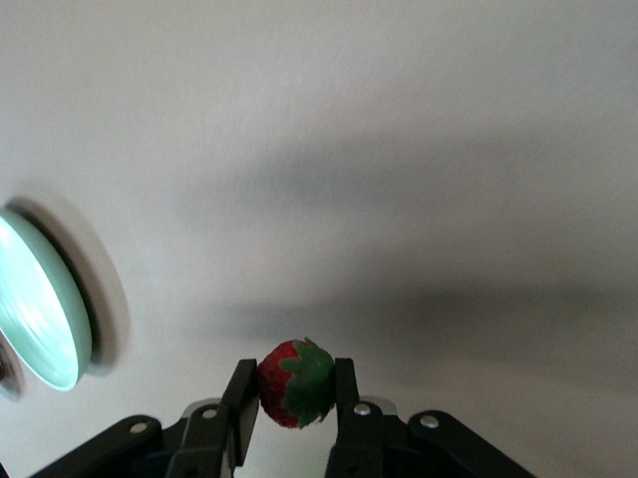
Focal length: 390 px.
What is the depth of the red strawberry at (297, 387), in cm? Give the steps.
True size ≈ 3.3 cm
Edges: (293, 339), (301, 428)
Size in the image = √((301 − 293)² + (428 − 339)²) = 89 px
Distance = focal length × true size ÷ size in the image = 390 × 3.3 ÷ 89 = 14.5 cm
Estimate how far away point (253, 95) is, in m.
0.187
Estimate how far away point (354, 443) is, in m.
0.098
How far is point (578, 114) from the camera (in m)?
0.125
